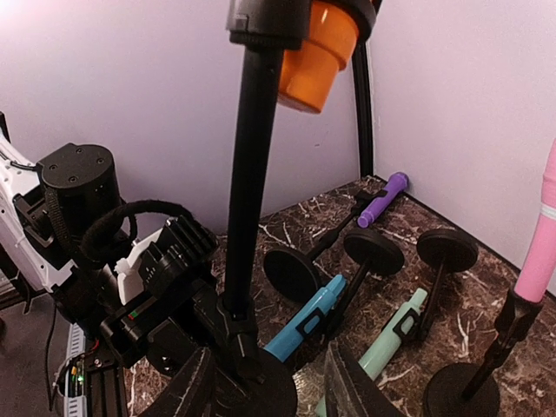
How much distance separates the camera from the point at (72, 188)? Roughly is fine. -> approx. 17 cm
How far back from the lens is the pole at pixel (251, 173)? Roughly is fine. -> approx. 10 cm
Estimate how far from the lens the point at (324, 161) is. Roughly is fine. -> approx. 79 cm
Which of the two, the point at (102, 139) or the point at (334, 49), is further from the camera? -> the point at (102, 139)
